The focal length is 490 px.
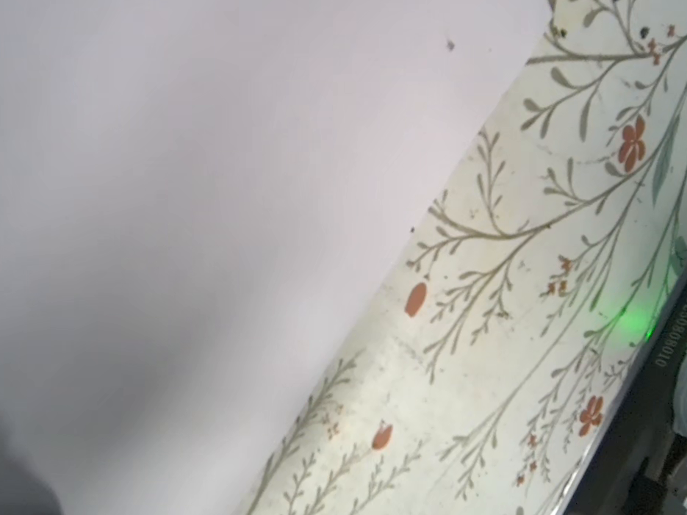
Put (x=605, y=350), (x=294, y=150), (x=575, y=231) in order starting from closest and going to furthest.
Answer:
(x=294, y=150) → (x=575, y=231) → (x=605, y=350)

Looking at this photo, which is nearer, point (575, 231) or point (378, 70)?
point (378, 70)

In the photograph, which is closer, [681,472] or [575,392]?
[575,392]

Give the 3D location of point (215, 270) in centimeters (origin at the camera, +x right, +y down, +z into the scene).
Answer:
(-2.6, 0.3, 9.9)

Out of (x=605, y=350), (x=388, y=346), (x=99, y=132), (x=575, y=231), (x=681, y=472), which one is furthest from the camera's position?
(x=681, y=472)

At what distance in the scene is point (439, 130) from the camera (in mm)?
125

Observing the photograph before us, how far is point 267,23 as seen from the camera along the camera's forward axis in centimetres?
9.6

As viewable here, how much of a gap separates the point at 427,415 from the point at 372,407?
0.068 ft

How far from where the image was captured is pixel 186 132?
0.299ft

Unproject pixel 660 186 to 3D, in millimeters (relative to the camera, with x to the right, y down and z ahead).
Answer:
(112, -24, 186)

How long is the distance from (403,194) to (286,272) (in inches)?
1.38

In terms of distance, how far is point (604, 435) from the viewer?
0.201 meters

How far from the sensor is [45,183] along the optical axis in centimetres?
8.0

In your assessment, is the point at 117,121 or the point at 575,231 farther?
the point at 575,231

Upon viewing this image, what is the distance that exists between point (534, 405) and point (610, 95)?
0.314ft

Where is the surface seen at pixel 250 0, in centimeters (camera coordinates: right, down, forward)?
(-1.8, -4.5, 9.3)

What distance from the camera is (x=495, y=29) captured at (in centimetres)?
12.8

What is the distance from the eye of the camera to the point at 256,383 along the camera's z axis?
4.33 inches

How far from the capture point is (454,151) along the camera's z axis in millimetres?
129

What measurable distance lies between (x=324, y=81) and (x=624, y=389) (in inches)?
6.78

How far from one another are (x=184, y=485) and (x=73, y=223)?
0.057 meters

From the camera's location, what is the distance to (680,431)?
0.678 feet

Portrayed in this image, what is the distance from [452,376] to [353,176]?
0.066 metres
